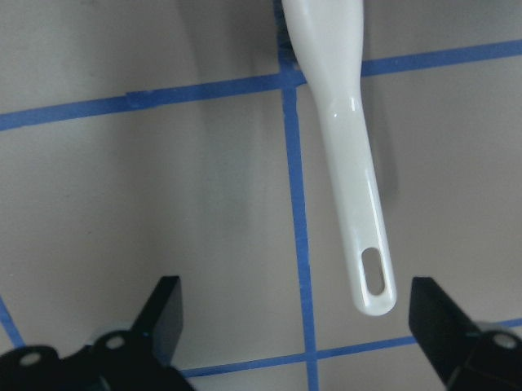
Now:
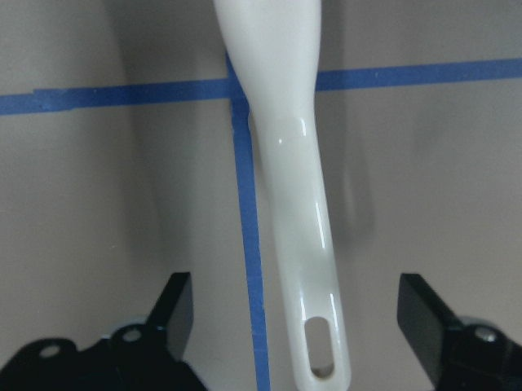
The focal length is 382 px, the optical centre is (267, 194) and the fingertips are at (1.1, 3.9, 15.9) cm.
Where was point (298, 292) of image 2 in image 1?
[355, 231]
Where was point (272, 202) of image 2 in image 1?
[329, 164]
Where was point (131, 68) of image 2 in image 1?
[203, 70]
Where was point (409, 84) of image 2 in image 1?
[422, 68]
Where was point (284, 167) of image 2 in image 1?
[340, 136]
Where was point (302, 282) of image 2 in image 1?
[357, 223]
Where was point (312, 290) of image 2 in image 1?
[364, 229]
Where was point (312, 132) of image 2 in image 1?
[358, 107]
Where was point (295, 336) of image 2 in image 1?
[354, 265]
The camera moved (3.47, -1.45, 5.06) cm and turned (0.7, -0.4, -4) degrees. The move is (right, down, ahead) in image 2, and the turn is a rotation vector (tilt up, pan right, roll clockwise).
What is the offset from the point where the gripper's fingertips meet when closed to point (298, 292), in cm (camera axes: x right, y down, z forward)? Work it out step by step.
Same point in image 1: (355, 231)
Lens distortion: small
With the camera's turn undone = (355, 231) rotated by (-0.7, 0.4, 4) degrees = (355, 242)
Parallax in x = 355 - 298 = 57 px
Pixels from centre = 355 - 267 = 88 px
Depth = (focal length * move right - pixels from centre * move ahead) / parallax = (382 * 3.47 - 88 * 5.06) / 57 = (1325.54 - 445.28) / 57 = 880.26 / 57 = 15.4 cm
Right of the camera = (x - centre x) * depth / focal length = (298 - 267) * 15.4 / 382 = 1.2 cm
Down from the camera = (y - centre y) * depth / focal length = (292 - 194) * 15.4 / 382 = 4.0 cm
Offset = (right, down, depth) - fingertips = (1.2, 4.0, 15.4) - (1.1, 3.9, 15.9) = (0.1, 0.1, -0.5) cm
If I closed now, would that point be between the fingertips? yes
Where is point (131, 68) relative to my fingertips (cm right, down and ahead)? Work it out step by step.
Same point in image 1: (203, 70)
Lens distortion: small
With the camera's turn undone = (203, 70) rotated by (-0.7, 0.4, 4) degrees = (215, 71)
Parallax in x = 215 - 131 = 84 px
Pixels from centre = 215 - 267 = -52 px
Depth = (focal length * move right - pixels from centre * move ahead) / parallax = (382 * 3.47 - (-52) * 5.06) / 84 = (1325.54 - (-263.12)) / 84 = 1588.66 / 84 = 18.9 cm
Right of the camera = (x - centre x) * depth / focal length = (131 - 267) * 18.9 / 382 = -6.7 cm
Down from the camera = (y - centre y) * depth / focal length = (68 - 194) * 18.9 / 382 = -6.2 cm
Offset = (right, down, depth) - fingertips = (-6.7, -6.2, 18.9) - (1.1, 3.9, 15.9) = (-7.8, -10.1, 3.0) cm
If I closed now, would that point be between the fingertips? no
